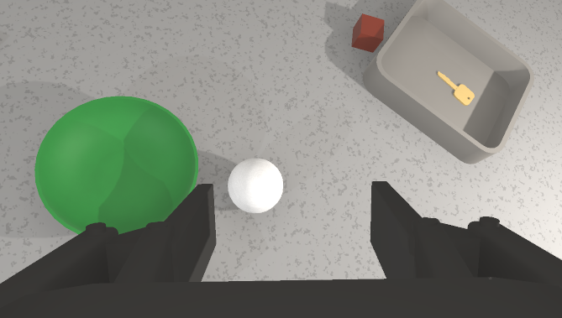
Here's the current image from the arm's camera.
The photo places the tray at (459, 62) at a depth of 60.8 cm.
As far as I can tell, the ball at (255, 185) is 42.2 cm from the camera.
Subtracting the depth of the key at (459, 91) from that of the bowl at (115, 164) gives -13.7 cm.
